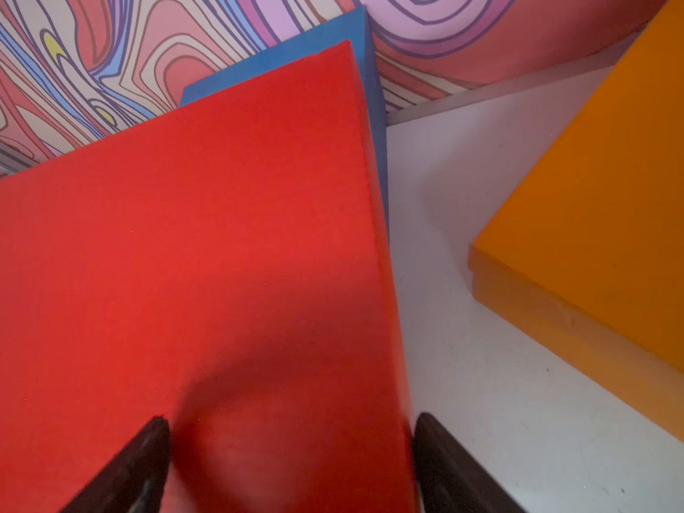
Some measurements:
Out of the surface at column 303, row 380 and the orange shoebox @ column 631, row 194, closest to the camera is the surface at column 303, row 380.
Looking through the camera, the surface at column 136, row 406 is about 96 mm away.
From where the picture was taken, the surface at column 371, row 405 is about 82 mm away.
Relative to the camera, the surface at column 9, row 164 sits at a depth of 511 mm.
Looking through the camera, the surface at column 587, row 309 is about 181 mm away.
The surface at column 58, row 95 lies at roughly 403 mm from the camera.
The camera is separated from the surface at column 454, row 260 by 326 mm.
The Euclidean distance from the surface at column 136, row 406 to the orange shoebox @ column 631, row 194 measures 257 mm.
